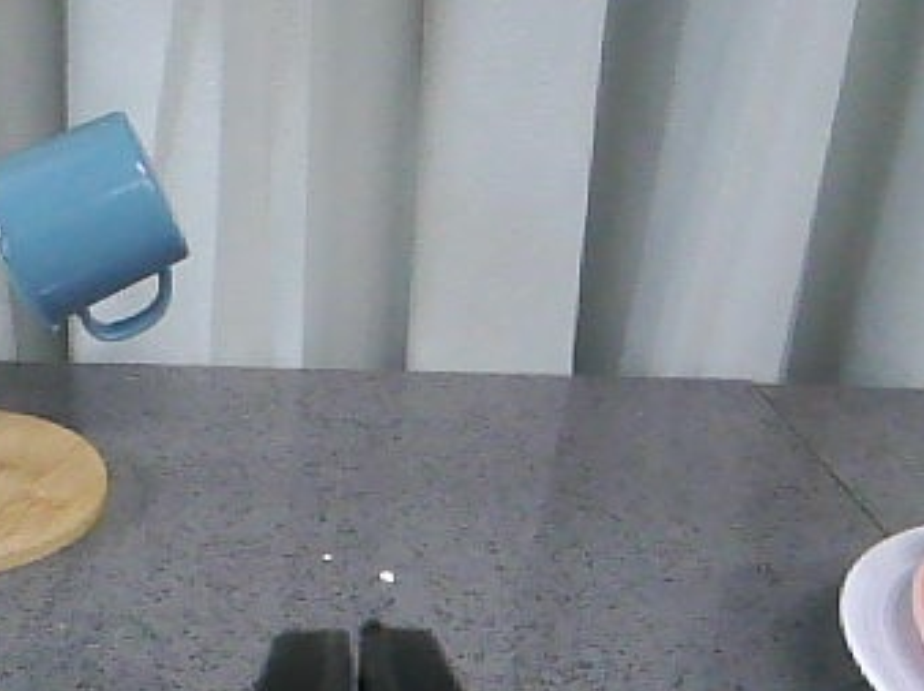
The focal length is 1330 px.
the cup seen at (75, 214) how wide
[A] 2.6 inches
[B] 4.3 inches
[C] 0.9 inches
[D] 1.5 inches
[A] 2.6 inches
